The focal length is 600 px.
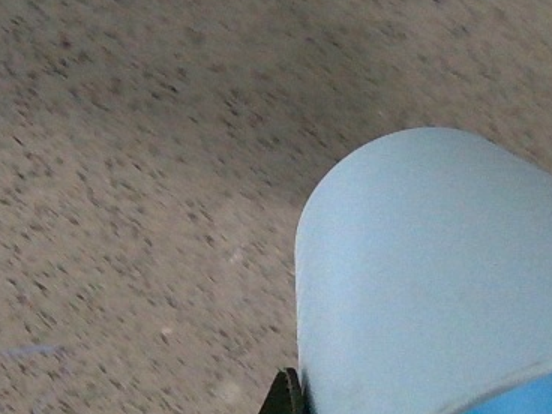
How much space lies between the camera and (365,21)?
0.20m

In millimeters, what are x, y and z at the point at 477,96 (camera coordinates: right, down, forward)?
(68, -37, 209)

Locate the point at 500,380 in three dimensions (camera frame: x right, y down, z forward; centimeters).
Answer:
(2.4, 1.9, 6.4)

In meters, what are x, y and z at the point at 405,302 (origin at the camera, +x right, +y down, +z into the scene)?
(0.018, 0.013, 0.084)

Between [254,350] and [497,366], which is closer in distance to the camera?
[497,366]

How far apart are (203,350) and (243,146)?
69 mm

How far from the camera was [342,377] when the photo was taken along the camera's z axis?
8.2 centimetres

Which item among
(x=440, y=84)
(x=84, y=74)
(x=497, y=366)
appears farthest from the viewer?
(x=440, y=84)

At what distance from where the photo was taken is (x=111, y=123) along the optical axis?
189 mm

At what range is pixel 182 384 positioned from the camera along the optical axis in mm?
197

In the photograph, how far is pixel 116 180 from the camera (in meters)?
0.19

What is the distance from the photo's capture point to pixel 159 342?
0.19 metres

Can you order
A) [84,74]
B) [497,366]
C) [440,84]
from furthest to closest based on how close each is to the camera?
[440,84] → [84,74] → [497,366]

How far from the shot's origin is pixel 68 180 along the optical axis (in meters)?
0.19

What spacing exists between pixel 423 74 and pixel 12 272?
5.85 inches

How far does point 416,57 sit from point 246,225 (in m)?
0.08

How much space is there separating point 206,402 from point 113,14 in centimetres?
12.9

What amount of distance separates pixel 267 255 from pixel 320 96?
0.06 m

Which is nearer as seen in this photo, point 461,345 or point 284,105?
point 461,345

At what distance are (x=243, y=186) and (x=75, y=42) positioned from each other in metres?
0.07

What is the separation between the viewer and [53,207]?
187 mm

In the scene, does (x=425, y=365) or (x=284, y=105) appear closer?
(x=425, y=365)

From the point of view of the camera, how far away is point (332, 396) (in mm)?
81
